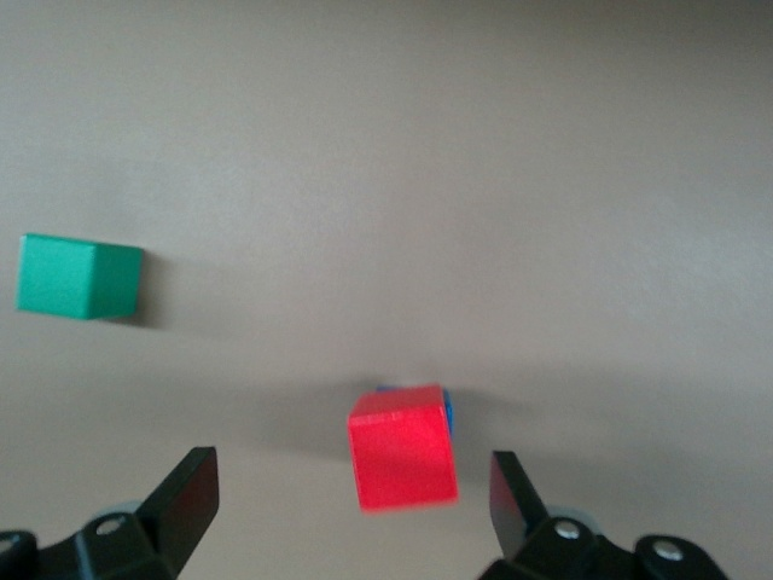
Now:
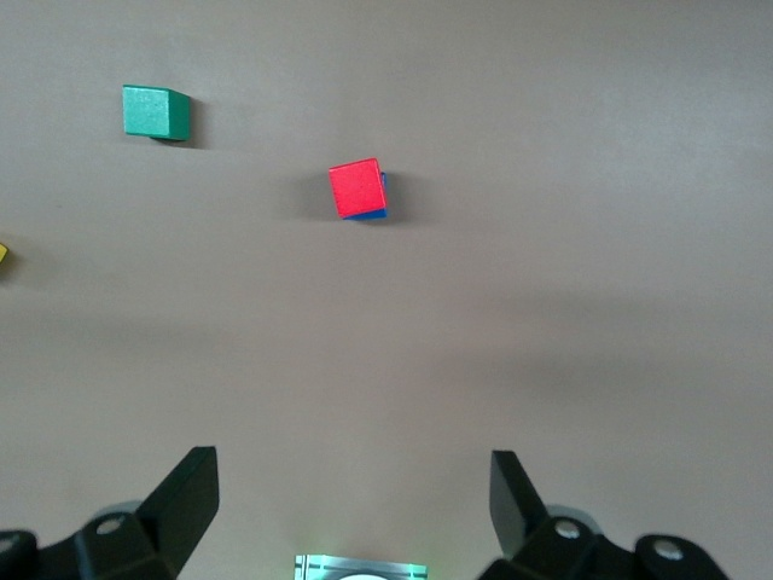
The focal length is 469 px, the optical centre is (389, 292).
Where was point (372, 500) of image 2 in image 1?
out of view
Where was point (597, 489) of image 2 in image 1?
out of view
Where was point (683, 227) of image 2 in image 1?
out of view
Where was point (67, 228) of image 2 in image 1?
out of view
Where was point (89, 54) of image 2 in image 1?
[6, 183]
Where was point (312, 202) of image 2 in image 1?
[321, 427]
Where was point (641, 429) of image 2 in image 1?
out of view
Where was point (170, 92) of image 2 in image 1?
[103, 248]
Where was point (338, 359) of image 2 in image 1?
out of view
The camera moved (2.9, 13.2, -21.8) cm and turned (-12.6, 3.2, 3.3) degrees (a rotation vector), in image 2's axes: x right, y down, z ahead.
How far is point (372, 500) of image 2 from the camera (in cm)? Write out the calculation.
Match in image 1: out of view, so can't triangulate
Depth by eye ~ 66.2 cm
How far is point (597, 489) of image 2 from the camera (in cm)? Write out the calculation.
Match in image 1: out of view, so can't triangulate
Depth by eye ~ 65.6 cm
